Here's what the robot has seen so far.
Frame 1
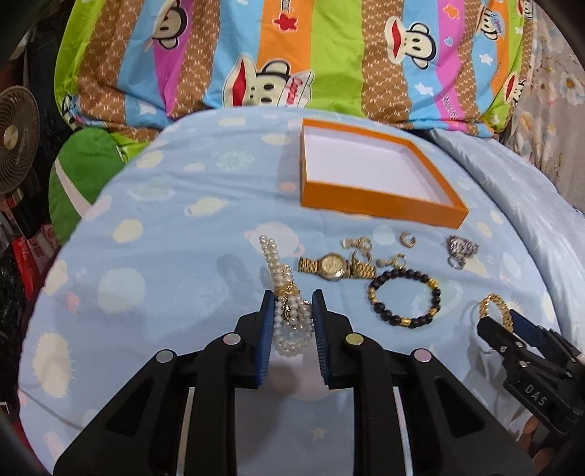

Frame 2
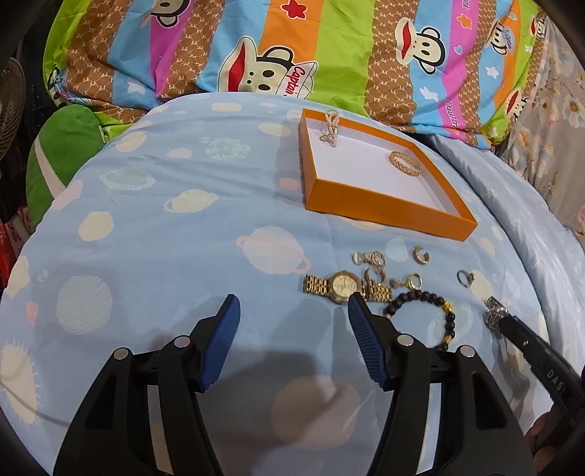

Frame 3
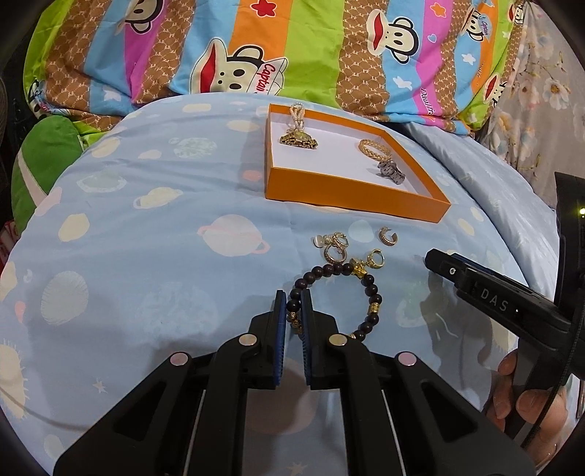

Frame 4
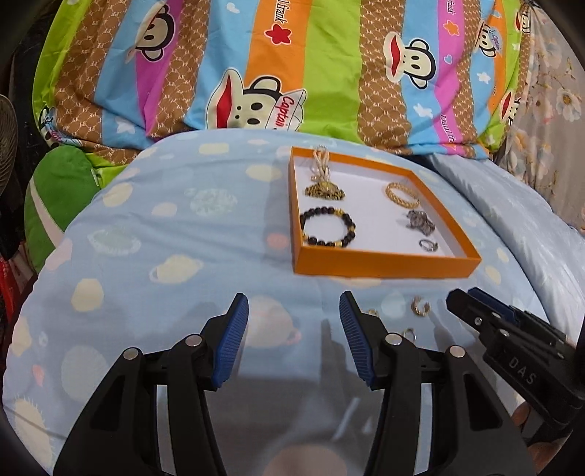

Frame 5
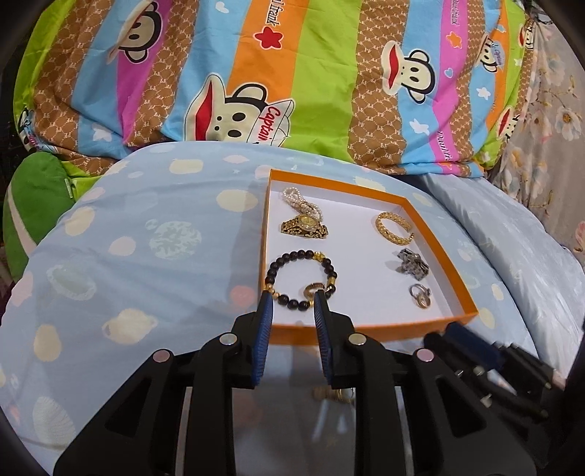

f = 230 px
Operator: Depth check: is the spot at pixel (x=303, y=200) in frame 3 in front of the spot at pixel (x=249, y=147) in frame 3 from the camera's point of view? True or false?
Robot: True
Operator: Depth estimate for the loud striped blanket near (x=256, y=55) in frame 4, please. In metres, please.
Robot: Estimated at 0.36 m.
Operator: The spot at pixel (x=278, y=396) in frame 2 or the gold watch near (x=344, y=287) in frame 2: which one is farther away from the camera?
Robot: the gold watch near (x=344, y=287) in frame 2
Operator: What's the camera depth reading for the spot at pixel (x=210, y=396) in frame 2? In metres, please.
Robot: About 0.09 m from the camera.
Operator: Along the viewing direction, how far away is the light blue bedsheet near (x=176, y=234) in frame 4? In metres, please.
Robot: Close to 0.19 m.
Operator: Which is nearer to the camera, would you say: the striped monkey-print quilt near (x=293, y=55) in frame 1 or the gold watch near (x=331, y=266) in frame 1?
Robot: It looks like the gold watch is nearer.
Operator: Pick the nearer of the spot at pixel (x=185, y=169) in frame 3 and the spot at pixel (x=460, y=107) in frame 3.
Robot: I'd say the spot at pixel (x=185, y=169) in frame 3.
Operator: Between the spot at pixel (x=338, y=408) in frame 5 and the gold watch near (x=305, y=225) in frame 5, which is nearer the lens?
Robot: The spot at pixel (x=338, y=408) in frame 5 is nearer the lens.
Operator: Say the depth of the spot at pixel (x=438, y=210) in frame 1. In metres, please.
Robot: I'd estimate 0.21 m.
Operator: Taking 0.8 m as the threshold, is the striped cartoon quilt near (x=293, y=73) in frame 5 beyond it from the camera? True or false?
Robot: False
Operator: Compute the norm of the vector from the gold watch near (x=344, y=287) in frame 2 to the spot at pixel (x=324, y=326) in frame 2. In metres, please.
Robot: About 0.03 m apart.
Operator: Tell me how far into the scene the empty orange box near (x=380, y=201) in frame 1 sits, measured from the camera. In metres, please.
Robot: I'd say 0.21 m.
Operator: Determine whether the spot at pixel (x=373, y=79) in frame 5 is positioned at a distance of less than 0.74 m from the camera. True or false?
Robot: True
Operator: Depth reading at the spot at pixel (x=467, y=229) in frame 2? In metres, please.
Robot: 0.20 m.
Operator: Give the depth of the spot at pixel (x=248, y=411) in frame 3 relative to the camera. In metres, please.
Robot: 0.08 m or so.
